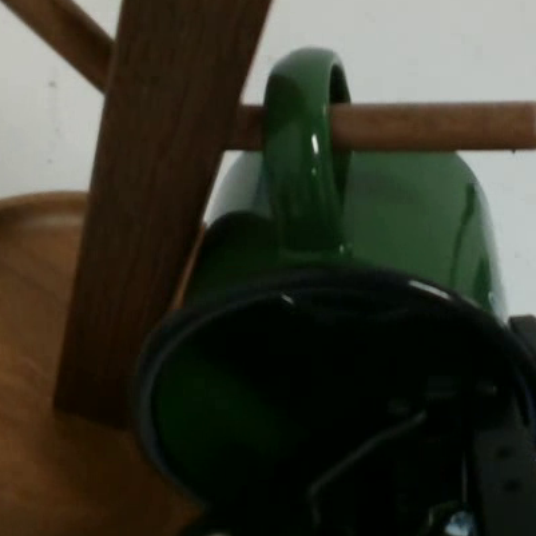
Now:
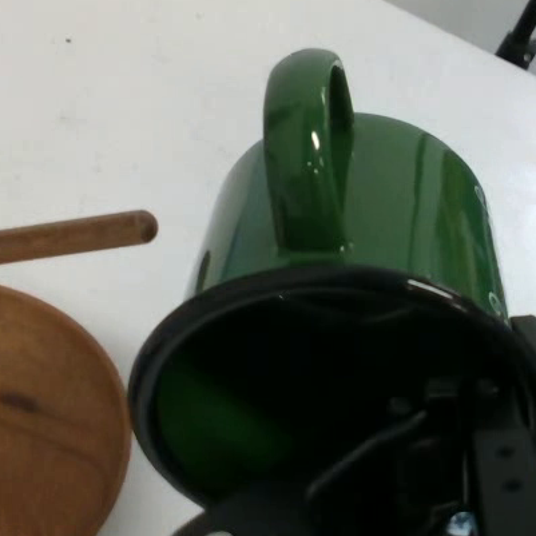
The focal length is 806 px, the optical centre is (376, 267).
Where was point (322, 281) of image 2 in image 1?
moved
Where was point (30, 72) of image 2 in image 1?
hidden
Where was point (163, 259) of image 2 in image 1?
hidden
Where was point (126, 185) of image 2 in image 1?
hidden
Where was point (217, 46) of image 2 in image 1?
[429, 16]
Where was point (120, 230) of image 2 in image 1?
[512, 121]
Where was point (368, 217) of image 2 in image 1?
moved
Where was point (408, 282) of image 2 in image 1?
moved
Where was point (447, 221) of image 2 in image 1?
moved
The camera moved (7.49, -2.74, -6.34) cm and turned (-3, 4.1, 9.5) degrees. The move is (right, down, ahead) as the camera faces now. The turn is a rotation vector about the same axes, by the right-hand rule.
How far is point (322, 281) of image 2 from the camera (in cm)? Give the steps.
In image 1: it moved, so can't triangulate
Depth by eye ≈ 14.1 cm
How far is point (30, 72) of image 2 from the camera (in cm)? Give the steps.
In image 1: hidden, so can't triangulate
Depth by eye ≈ 46.1 cm
